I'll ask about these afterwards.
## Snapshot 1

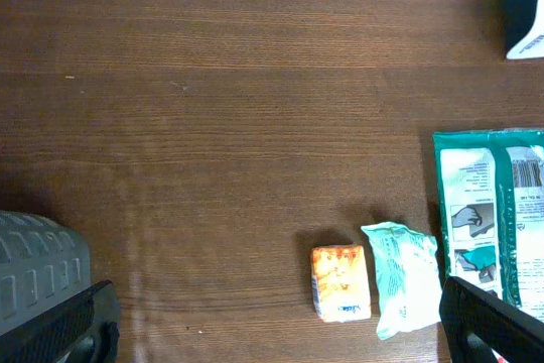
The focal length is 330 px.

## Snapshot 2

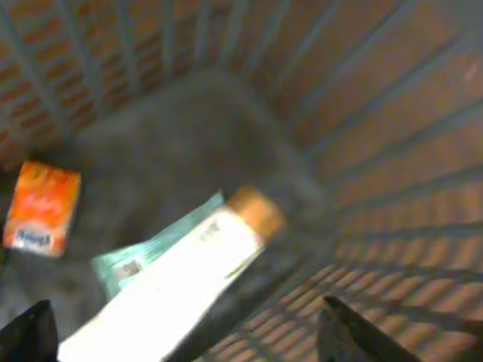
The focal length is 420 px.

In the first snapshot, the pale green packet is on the right.
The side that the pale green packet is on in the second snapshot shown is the left.
